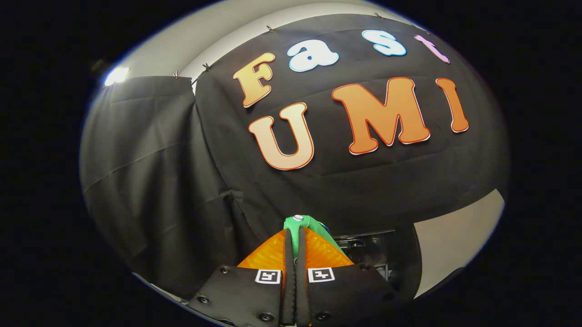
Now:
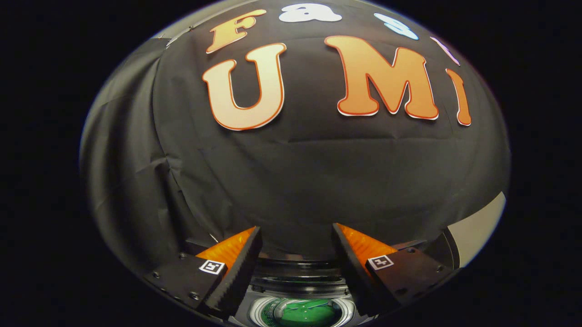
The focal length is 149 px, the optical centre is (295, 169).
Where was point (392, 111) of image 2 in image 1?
[388, 144]
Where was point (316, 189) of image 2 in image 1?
[344, 206]
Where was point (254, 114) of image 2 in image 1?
[296, 159]
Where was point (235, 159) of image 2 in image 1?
[285, 189]
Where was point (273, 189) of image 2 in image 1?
[314, 208]
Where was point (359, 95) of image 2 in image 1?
[363, 138]
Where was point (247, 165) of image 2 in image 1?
[294, 192]
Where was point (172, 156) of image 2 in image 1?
[235, 189]
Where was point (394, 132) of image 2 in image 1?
[393, 158]
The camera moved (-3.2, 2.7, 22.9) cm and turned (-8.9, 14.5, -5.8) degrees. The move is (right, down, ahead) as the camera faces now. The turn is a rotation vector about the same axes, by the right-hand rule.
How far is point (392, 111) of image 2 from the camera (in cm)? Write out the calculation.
Same point in image 1: (388, 144)
Lens distortion: too large to triangulate
Estimated depth ≈ 34.4 cm
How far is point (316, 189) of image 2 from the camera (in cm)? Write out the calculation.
Same point in image 1: (344, 206)
Lens distortion: too large to triangulate
Estimated depth ≈ 50.0 cm
